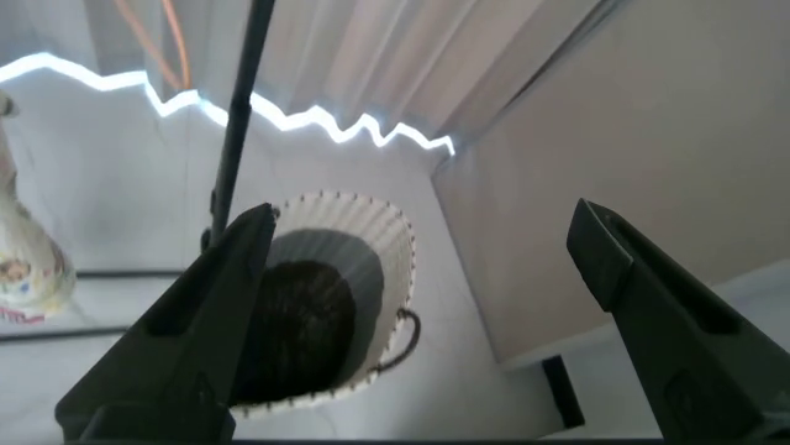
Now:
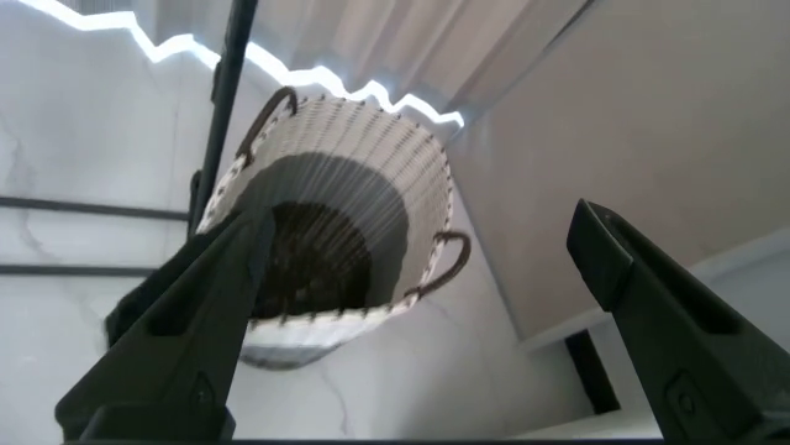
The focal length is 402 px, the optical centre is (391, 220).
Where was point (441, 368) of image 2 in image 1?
[422, 391]
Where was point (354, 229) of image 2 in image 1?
[342, 279]
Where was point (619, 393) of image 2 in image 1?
[584, 408]
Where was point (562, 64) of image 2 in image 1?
[537, 108]
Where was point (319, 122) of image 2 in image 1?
[305, 210]
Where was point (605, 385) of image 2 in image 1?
[574, 399]
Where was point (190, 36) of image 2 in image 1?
[195, 92]
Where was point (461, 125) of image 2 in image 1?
[450, 150]
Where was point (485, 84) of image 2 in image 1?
[471, 115]
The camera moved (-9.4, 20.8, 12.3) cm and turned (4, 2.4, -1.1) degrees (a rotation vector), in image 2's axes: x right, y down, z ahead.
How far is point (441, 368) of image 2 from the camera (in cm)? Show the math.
Same point in image 1: (422, 391)
Lens distortion: small
Without the rotation = (422, 391) rotated by (-4, -2.4, 1.1) degrees = (402, 425)
Shift in y = 425 - 368 = 57 px
Pixels from centre = 425 - 220 = 205 px
Depth = (focal length * move down - pixels from centre * move ahead) / shift = (402 * 20.8 - 205 * 12.3) / 57 = (8361.6 - 2521.5) / 57 = 5840.1 / 57 = 102.5 cm
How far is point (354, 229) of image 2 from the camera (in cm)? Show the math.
Same point in image 1: (342, 279)
Lens distortion: small
Without the rotation = (342, 279) rotated by (-4, -2.4, 1.1) degrees = (323, 307)
Shift in y = 307 - 229 = 78 px
Pixels from centre = 307 - 220 = 87 px
Depth = (focal length * move down - pixels from centre * move ahead) / shift = (402 * 20.8 - 87 * 12.3) / 78 = (8361.6 - 1070.1) / 78 = 7291.5 / 78 = 93.5 cm
